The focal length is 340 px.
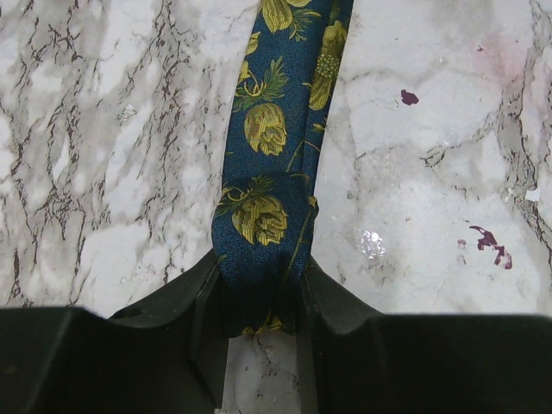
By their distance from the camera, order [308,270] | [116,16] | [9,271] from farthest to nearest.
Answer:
[116,16], [9,271], [308,270]

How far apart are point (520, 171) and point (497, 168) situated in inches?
0.46

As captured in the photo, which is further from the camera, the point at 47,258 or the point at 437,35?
the point at 437,35

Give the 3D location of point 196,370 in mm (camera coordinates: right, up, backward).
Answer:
(-19, -36, -76)

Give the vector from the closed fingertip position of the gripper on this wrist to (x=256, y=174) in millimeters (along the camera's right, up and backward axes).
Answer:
(-3, 35, -1)

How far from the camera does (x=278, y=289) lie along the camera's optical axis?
0.12m

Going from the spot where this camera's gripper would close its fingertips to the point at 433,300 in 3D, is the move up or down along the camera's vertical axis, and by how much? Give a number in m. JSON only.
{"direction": "down", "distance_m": 0.022}

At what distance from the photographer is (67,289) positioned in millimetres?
149

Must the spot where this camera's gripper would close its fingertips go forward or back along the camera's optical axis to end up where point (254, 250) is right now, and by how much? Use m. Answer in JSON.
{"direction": "back", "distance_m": 0.038}

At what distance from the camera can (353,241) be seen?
0.16 meters

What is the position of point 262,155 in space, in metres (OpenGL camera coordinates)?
(-0.007, 0.025, -0.152)

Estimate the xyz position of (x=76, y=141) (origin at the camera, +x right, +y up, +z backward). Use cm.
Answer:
(-9.8, 3.4, -16.2)

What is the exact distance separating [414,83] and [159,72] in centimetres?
13.0

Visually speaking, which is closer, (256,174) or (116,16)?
(256,174)

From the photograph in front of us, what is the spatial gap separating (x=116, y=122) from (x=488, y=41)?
0.651 feet

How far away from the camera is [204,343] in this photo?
0.08 meters

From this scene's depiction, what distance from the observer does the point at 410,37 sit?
7.00 inches

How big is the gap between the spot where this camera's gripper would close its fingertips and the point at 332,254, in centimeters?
3.2

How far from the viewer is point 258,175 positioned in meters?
0.14

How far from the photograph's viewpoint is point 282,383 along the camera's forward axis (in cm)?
14.4

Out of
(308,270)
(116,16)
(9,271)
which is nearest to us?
(308,270)

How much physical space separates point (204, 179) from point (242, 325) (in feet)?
0.23

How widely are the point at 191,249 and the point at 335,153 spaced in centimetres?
8.2

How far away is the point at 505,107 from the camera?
0.562ft

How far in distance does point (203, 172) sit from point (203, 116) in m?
0.03

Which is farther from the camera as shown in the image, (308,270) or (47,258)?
(47,258)

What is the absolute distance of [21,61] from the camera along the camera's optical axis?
170mm
